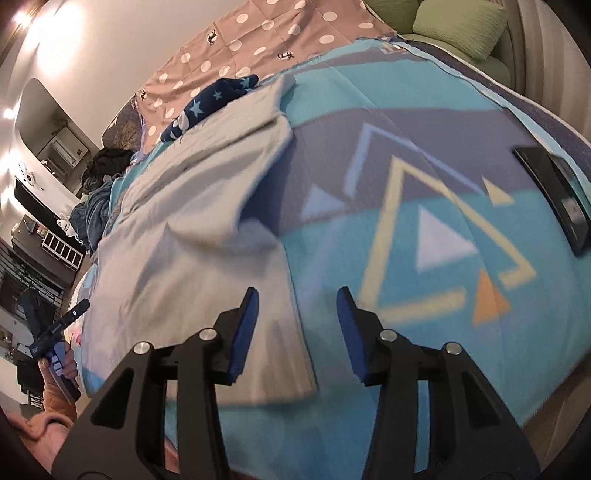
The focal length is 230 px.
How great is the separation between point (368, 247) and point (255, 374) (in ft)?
0.342

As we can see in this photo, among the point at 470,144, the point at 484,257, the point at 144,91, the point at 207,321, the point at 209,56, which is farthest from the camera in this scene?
the point at 144,91

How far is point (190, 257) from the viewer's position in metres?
0.189

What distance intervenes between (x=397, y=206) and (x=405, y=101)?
8.05 inches

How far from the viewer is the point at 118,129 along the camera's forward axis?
1.134 m

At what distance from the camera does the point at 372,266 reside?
0.128 meters

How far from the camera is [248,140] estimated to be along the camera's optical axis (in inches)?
10.87

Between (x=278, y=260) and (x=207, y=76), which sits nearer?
(x=278, y=260)

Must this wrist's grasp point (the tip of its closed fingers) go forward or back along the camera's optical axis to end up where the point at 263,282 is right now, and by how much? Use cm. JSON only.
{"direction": "forward", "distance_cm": 2.2}

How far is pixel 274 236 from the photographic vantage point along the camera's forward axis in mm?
171

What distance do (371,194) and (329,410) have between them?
0.466ft

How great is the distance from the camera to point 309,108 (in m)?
0.280

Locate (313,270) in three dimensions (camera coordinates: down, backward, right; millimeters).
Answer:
(23, -143, 11)

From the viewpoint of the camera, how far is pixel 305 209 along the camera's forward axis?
175 mm

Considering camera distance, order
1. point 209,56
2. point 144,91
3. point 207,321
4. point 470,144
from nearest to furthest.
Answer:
point 207,321
point 470,144
point 209,56
point 144,91

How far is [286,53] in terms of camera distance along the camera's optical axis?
0.755m

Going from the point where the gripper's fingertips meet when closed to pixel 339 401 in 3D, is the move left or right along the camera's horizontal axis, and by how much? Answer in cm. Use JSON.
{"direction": "right", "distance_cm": 2.1}

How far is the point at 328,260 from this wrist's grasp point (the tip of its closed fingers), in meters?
0.031

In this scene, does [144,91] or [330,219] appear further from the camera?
[144,91]

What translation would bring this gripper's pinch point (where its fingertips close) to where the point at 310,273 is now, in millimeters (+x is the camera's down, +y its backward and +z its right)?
(-12, -14, 8)

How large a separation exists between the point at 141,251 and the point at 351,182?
0.278 m

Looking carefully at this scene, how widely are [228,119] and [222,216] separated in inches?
11.50

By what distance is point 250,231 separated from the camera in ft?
0.571

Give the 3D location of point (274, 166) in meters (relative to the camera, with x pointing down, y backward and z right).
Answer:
(-0.070, -0.227, -0.022)

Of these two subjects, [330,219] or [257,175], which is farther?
[257,175]

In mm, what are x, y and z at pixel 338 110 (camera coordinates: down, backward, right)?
(-155, -251, 53)

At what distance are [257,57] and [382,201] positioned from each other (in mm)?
1039
